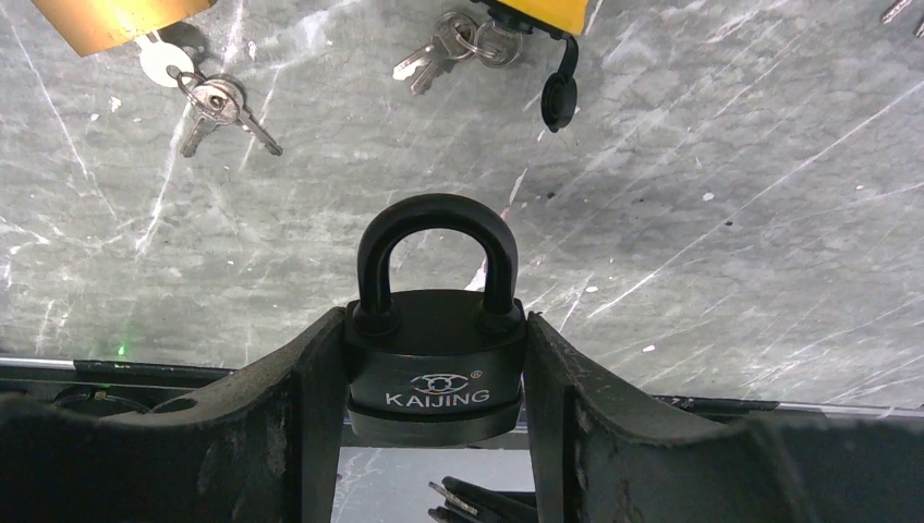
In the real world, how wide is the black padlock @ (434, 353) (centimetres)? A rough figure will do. Looks like 5 cm.
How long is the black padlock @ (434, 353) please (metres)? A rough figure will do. 0.07 m, roughly.
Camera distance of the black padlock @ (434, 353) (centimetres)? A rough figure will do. Its depth is about 13 cm.
